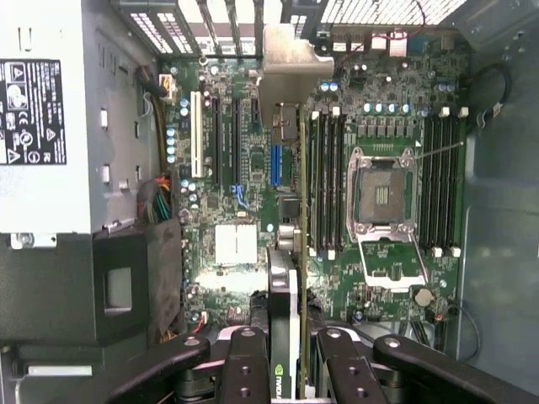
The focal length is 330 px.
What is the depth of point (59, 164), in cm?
20.6
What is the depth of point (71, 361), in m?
0.226
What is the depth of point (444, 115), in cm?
33.6
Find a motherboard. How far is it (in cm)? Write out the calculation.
Location: (384, 122)
Opposite edges: (172, 193), (463, 175)
Span in the image = sqrt((463 - 172)^2 + (193 - 175)^2) = 292 px
Actual span ≈ 31.2 cm
Distance from the camera = focal length * actual span / span in the image = 330 * 31.2 / 292 = 35.3 cm
